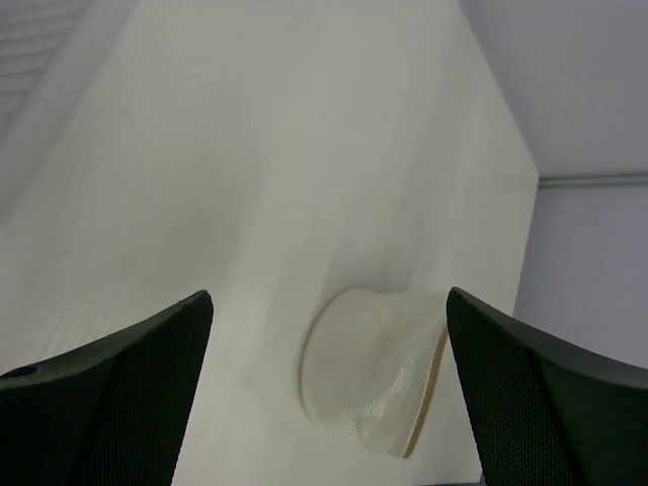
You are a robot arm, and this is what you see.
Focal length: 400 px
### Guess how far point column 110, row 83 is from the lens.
26 cm

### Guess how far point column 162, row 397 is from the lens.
10 cm

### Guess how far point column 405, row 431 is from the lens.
37 cm

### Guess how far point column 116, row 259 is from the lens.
27 cm

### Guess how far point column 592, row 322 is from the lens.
83 cm

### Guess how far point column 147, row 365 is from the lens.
10 cm

